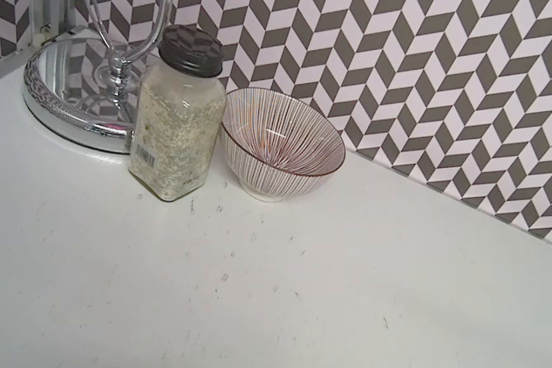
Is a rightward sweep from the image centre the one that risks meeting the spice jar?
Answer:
no
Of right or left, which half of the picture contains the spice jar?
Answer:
left
